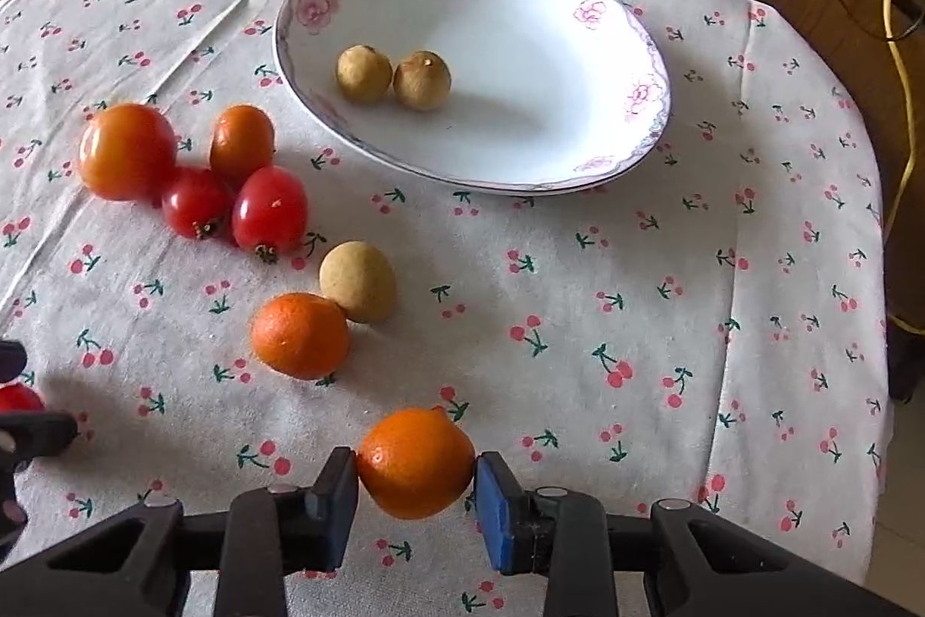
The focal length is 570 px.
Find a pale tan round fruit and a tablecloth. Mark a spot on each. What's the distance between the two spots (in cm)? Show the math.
Pale tan round fruit: at (359, 281), depth ≈ 19.3 cm
Tablecloth: at (562, 277), depth ≈ 22.7 cm
Offset across the image ≈ 8.0 cm
Depth offset = 22.7 - 19.3 = 3.4 cm
Distance = √(offset across the image² + depth offset²) = √(8.0² + 3.4²) = 8.7 cm
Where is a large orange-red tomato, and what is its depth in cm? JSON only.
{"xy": [128, 151], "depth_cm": 19.0}
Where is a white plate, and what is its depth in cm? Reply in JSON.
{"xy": [562, 133], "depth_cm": 24.4}
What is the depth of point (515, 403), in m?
0.21
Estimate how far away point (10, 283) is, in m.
0.20
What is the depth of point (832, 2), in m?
0.25
